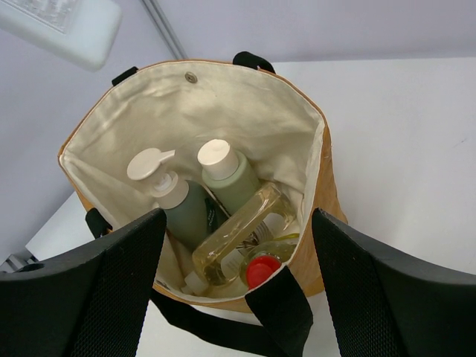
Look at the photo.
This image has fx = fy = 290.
From fingertips to the grey-green pump bottle at (182, 212), what's the distance? Reply in plain English. Distance from the fingertips to the grey-green pump bottle at (182, 212): 23.0cm.
By how much should the gripper move forward to bring its tips level with the amber bottle at (238, 236)? Answer in a sentence. Counting only the direction the gripper points, the amber bottle at (238, 236) is ahead of the jaw tips by 10.9cm.
Where does the amber bottle at (238, 236) sit laterally compared with the fingertips? Answer in a sentence. Lining my fingers up with the amber bottle at (238, 236) takes a sideways move of 0.3cm to the left.
